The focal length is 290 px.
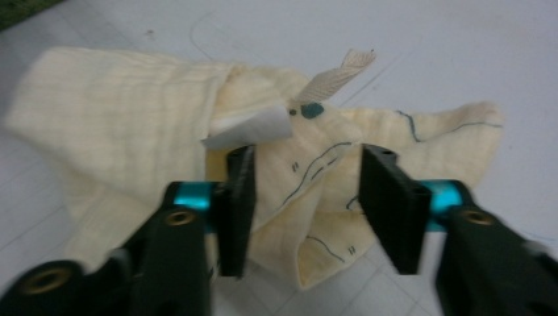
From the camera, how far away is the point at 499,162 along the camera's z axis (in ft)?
0.498

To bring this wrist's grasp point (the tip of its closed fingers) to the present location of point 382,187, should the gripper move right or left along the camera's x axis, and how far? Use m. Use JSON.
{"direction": "right", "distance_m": 0.021}

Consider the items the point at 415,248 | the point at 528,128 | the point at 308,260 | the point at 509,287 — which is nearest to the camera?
the point at 509,287

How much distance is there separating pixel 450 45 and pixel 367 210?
6.76 inches

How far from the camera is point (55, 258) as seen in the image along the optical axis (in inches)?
5.46

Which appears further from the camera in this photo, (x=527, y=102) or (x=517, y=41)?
(x=517, y=41)

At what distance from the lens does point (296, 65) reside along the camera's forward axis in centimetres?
20.0

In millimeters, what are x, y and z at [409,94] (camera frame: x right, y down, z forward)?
(83, -40, 180)

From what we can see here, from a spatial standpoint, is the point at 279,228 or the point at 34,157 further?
the point at 34,157

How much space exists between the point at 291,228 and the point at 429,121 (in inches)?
4.41

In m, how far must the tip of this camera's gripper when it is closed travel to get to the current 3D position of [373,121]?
0.065

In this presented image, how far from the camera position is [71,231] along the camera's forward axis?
0.474ft

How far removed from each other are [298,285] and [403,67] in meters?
0.155

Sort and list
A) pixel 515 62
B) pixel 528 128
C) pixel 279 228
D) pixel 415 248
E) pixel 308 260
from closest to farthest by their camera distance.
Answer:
pixel 415 248
pixel 279 228
pixel 308 260
pixel 528 128
pixel 515 62

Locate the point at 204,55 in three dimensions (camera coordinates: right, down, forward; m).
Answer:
(-0.055, -0.075, 0.210)

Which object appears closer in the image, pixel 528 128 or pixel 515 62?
pixel 528 128

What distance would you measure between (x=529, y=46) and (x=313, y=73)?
15.0cm

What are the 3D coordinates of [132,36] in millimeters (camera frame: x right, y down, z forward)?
(-118, -98, 229)

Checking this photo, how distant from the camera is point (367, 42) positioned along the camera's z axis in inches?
8.17

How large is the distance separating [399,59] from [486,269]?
0.574ft

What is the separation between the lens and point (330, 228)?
0.440 feet

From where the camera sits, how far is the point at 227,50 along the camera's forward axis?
0.212 meters

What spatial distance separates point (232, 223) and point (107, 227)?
0.087 m

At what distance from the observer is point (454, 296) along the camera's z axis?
0.063 meters

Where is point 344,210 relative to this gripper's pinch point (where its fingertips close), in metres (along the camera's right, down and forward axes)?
(0.021, 0.017, 0.018)

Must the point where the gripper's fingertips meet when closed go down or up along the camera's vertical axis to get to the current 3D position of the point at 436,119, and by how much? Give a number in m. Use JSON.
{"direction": "up", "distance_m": 0.028}

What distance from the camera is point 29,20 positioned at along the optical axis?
24.8 cm
